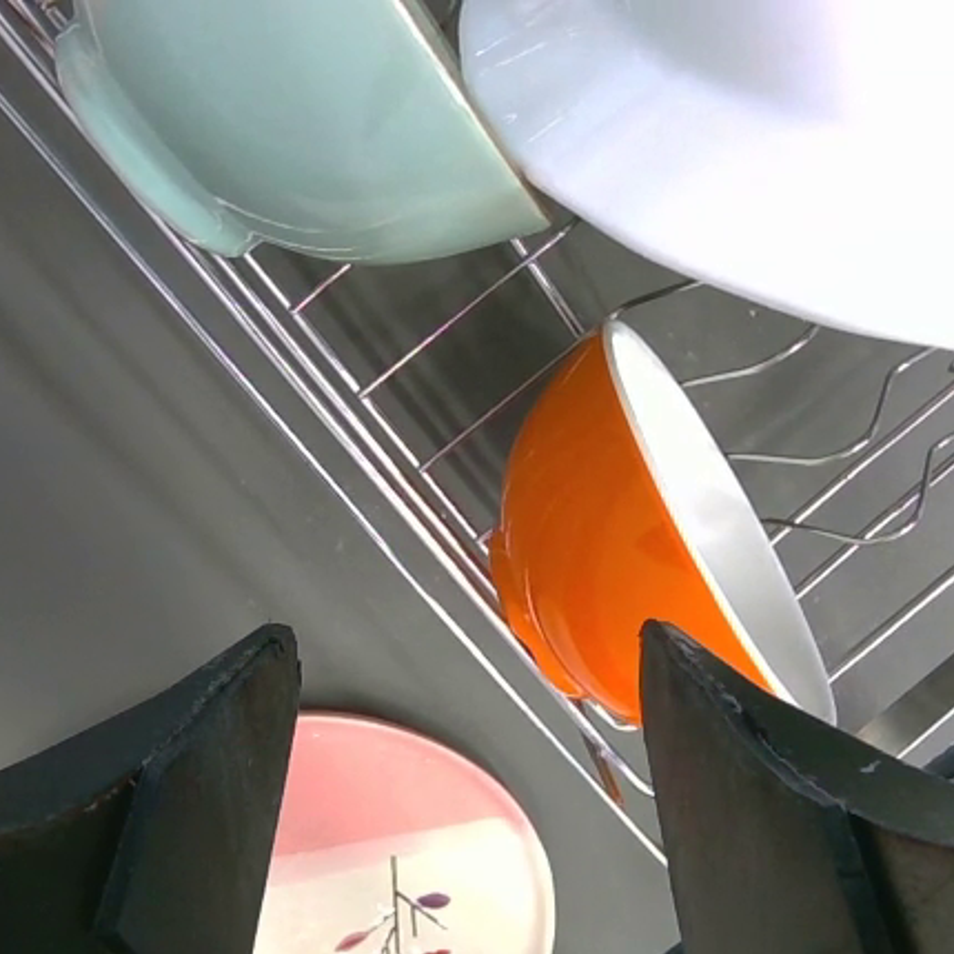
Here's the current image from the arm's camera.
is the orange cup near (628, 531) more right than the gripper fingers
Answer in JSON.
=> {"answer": true}
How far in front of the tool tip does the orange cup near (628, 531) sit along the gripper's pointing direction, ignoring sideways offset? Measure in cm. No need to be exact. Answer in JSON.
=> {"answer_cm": 3}
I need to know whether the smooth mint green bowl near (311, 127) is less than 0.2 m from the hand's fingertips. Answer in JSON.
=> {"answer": true}
